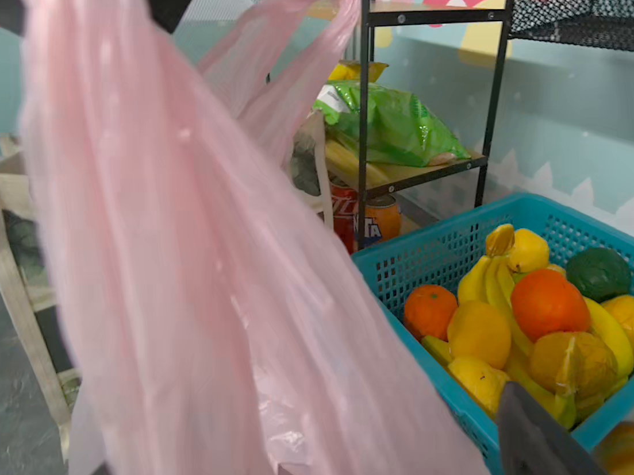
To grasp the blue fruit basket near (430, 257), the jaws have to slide right.
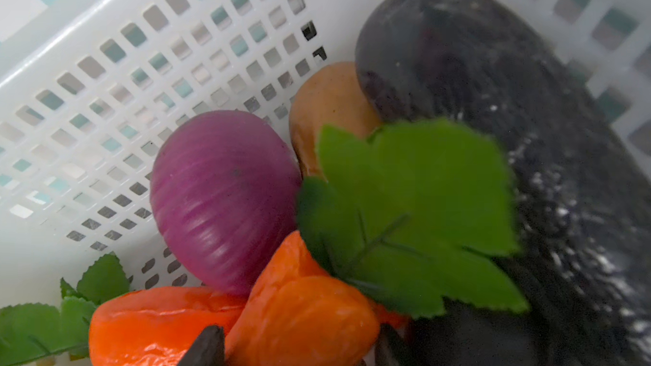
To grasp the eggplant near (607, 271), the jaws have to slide right.
